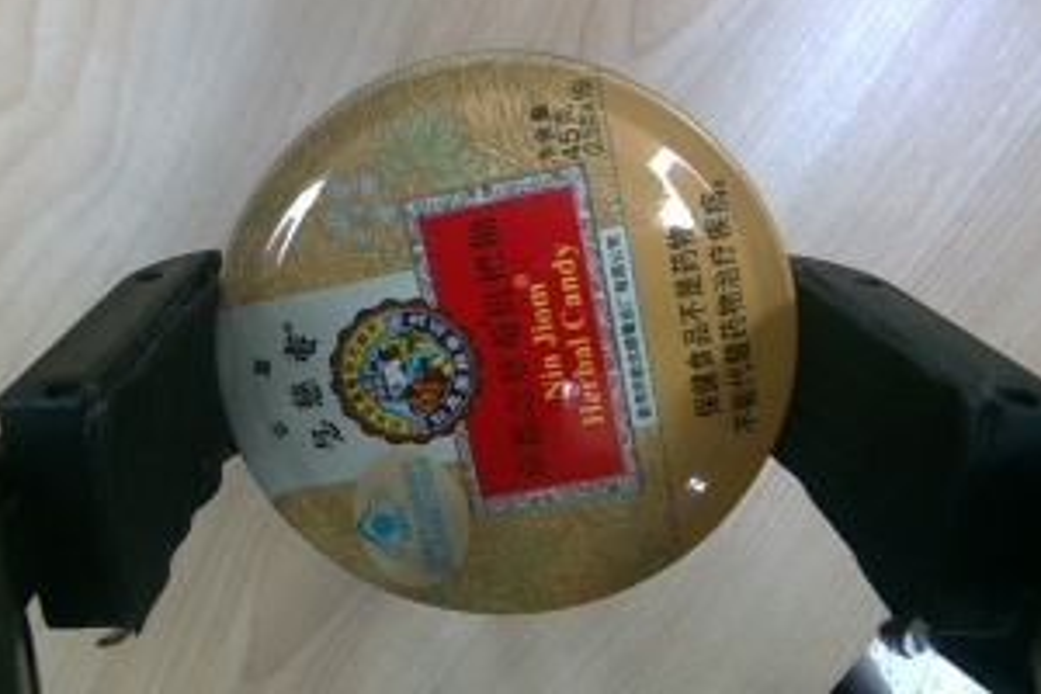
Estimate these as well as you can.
Tell me how wide the round tin at column 504, row 324 is. Answer in millimetres.
68 millimetres, roughly.

In the actual world, the round tin at column 504, row 324 is how far from the red label at column 504, row 248 (millimetres)?
Approximately 9 millimetres.

